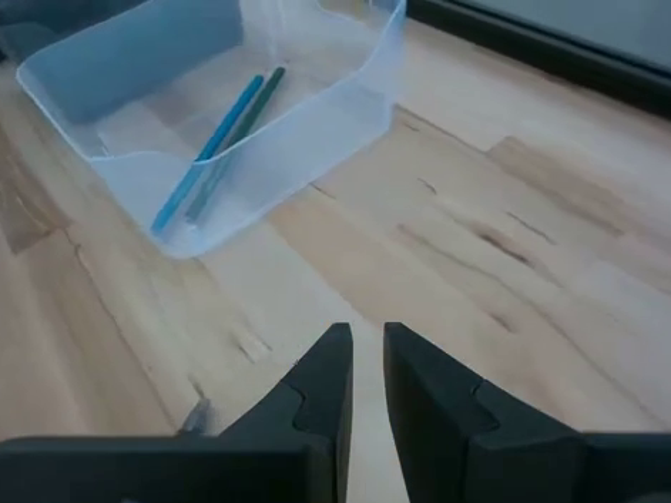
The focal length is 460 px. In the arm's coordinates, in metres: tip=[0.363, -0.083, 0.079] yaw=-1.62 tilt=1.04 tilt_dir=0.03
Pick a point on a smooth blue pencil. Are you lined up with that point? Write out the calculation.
Smooth blue pencil: at (193, 175)
Spot straight below the gripper: (377, 456)
Gap right in the picture ~ -0.079 m
Gap up in the picture ~ 0.115 m
Picture right, in the arm's axes = (cos(yaw), sin(yaw)) = (cos(-1.62), sin(-1.62)) = (-0.049, -0.999)
Picture up, in the arm's axes = (-sin(yaw), cos(yaw)) = (0.999, -0.049)
Move = gap right * picture right + gap up * picture up = -0.079 * (-0.049, -0.999) + 0.115 * (0.999, -0.049) = (0.119, 0.073) m
Goal = tip + move = (0.363, -0.083) + (0.119, 0.073) = (0.482, -0.010) m
Length of the move = sqrt(0.119**2 + 0.073**2) = 0.140 m
Lined up (within 0.02 m)? 0.140 >= 0.02, so no
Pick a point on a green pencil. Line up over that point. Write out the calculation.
Green pencil: at (265, 94)
Spot straight below the gripper: (377, 456)
Gap right in the picture ~ -0.066 m
Gap up in the picture ~ 0.255 m
Picture right, in the arm's axes = (cos(yaw), sin(yaw)) = (cos(-1.62), sin(-1.62)) = (-0.049, -0.999)
Picture up, in the arm's axes = (-sin(yaw), cos(yaw)) = (0.999, -0.049)
Move = gap right * picture right + gap up * picture up = -0.066 * (-0.049, -0.999) + 0.255 * (0.999, -0.049) = (0.258, 0.053) m
Goal = tip + move = (0.363, -0.083) + (0.258, 0.053) = (0.621, -0.030) m
Length of the move = sqrt(0.258**2 + 0.053**2) = 0.263 m
Already lined up (within 0.02 m)? 0.263 >= 0.02, so no
